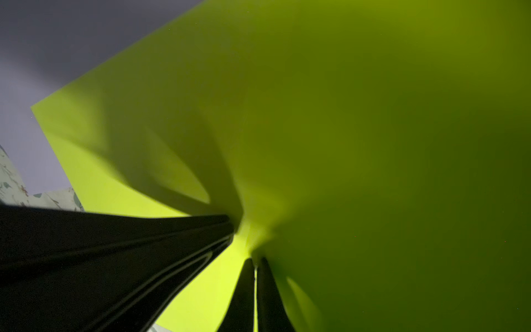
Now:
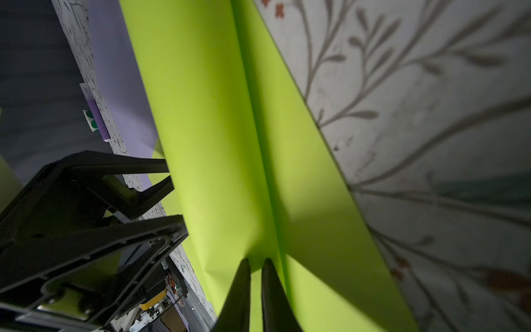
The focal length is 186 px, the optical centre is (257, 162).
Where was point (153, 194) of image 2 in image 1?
moved
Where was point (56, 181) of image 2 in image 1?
moved
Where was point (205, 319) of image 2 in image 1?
out of view
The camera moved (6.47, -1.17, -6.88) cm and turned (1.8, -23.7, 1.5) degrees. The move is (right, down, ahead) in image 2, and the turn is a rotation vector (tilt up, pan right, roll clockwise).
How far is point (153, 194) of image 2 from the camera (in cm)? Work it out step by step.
In image 1: it moved, so can't triangulate
Depth ≈ 15.6 cm
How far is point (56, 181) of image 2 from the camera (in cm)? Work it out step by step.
In image 1: it moved, so can't triangulate
Depth ≈ 11.2 cm
